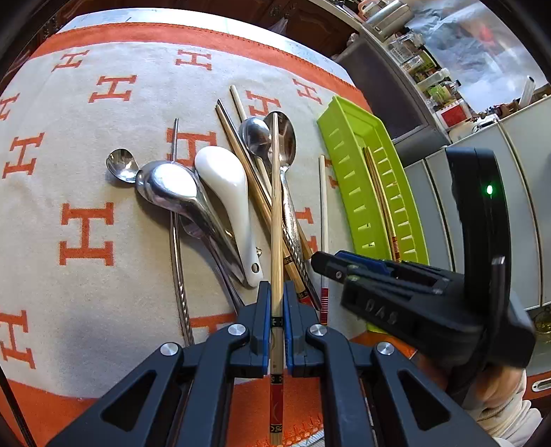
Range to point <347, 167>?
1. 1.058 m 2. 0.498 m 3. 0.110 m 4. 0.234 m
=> 4
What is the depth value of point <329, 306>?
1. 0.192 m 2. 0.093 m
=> 1
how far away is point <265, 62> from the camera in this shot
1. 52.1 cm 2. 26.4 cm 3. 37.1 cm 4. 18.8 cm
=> 2
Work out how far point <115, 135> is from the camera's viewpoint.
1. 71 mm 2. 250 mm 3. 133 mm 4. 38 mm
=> 3
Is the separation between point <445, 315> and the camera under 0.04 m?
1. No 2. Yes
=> 1
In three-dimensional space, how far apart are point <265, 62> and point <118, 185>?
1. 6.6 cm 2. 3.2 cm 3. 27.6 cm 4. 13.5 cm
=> 3
